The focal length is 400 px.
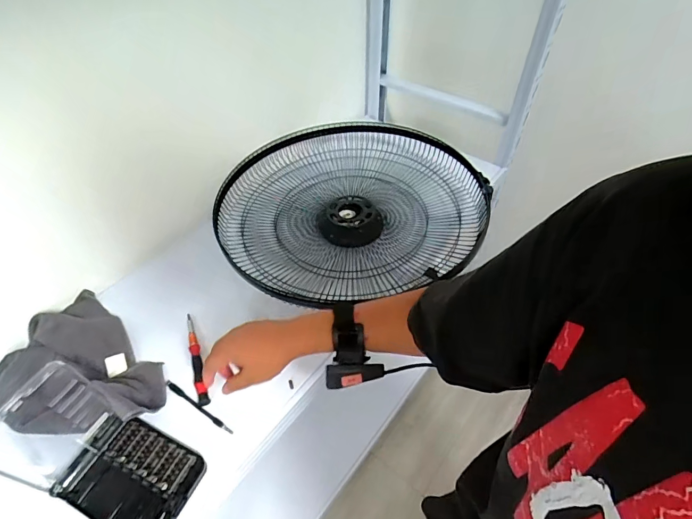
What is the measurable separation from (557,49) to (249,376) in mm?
846

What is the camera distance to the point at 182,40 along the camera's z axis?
90.8 centimetres

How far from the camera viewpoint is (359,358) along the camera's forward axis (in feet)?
1.558

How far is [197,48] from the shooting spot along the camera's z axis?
0.944 metres

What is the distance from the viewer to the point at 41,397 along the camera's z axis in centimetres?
52.2

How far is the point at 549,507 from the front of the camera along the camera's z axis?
23.6 cm

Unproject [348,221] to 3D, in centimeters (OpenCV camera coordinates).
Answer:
(0.5, -7.3, 75.2)

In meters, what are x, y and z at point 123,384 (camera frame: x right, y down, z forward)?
(-0.296, 0.166, 0.527)

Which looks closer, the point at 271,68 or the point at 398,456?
the point at 271,68

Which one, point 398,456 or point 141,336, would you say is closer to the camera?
point 141,336

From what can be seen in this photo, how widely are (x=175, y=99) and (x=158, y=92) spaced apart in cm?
5.0

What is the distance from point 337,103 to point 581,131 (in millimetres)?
642

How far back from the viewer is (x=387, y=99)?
1018 mm

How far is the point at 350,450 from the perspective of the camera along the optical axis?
132.8cm

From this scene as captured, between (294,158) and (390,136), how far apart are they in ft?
0.727

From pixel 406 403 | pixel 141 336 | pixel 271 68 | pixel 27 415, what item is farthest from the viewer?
pixel 406 403

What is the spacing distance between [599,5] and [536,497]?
0.949m

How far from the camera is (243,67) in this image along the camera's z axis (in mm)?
1030

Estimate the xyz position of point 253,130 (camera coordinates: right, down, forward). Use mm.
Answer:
(-295, -412, 1262)

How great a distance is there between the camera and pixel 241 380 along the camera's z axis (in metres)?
0.473

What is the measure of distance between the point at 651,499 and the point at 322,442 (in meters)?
1.244

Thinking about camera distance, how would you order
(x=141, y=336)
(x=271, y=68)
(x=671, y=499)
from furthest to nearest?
1. (x=271, y=68)
2. (x=141, y=336)
3. (x=671, y=499)
